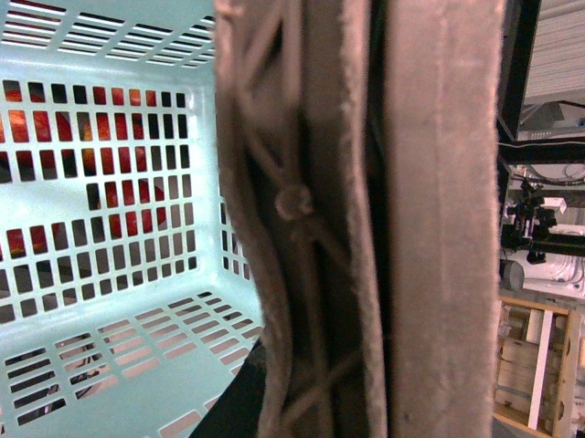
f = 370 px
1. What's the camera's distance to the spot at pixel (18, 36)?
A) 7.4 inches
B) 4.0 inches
A)
